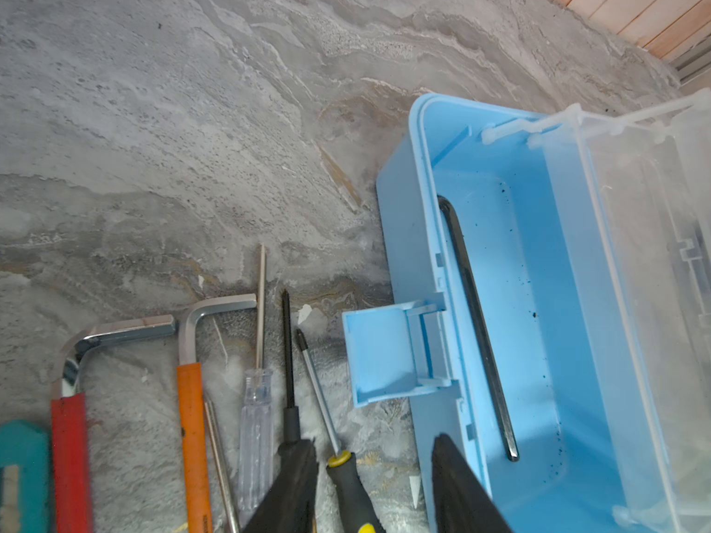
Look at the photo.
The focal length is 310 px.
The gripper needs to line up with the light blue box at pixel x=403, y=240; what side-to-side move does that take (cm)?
It comes to 2.1 cm right.
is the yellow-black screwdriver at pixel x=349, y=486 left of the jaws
yes
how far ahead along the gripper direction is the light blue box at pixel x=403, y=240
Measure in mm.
Roughly 128 mm ahead of the tips.
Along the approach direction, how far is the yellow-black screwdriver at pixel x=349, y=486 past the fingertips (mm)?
The yellow-black screwdriver at pixel x=349, y=486 is 49 mm ahead.
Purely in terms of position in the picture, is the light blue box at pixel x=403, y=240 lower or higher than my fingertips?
In the picture, the light blue box at pixel x=403, y=240 appears higher than the fingertips.
